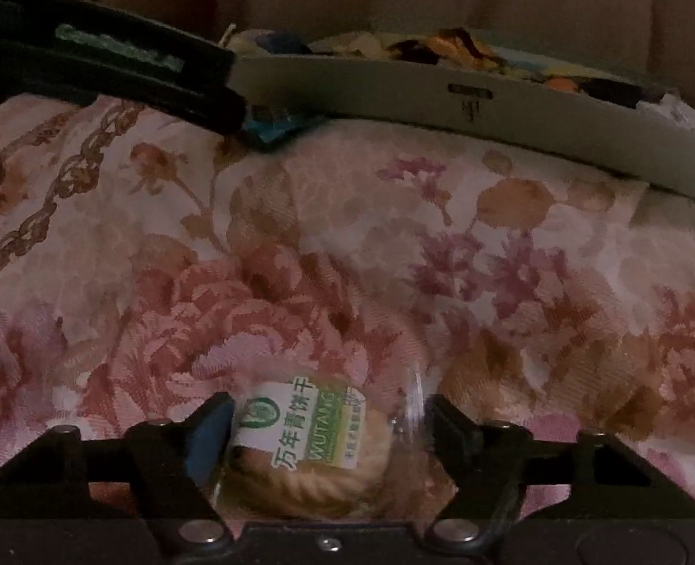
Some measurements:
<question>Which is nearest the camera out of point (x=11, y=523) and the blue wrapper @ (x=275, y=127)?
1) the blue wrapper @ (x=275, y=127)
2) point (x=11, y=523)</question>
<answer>2)</answer>
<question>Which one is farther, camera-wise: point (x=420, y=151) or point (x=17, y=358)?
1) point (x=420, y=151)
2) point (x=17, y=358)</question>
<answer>1)</answer>
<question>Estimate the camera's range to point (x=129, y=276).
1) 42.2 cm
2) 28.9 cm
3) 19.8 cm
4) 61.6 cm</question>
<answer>3)</answer>
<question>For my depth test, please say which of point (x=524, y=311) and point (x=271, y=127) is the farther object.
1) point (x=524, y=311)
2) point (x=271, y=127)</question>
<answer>2)</answer>
